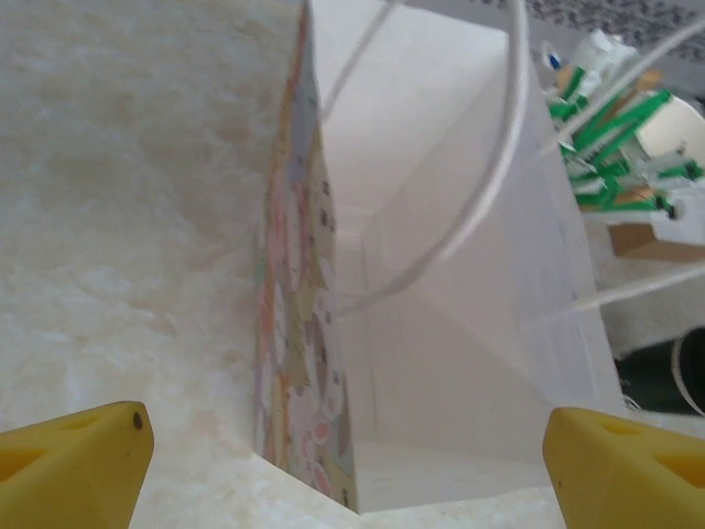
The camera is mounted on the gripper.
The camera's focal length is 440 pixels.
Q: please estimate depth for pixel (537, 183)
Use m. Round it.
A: 0.20 m.
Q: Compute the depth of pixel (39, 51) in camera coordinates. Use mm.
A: It's roughly 428 mm from the lens.
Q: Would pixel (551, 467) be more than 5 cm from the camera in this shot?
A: Yes
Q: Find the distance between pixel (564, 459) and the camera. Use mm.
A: Pixel (564, 459) sits about 87 mm away.
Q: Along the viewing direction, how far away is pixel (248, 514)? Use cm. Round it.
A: I'd say 35 cm.
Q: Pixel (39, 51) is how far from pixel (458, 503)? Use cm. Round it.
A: Around 60 cm, point to point.
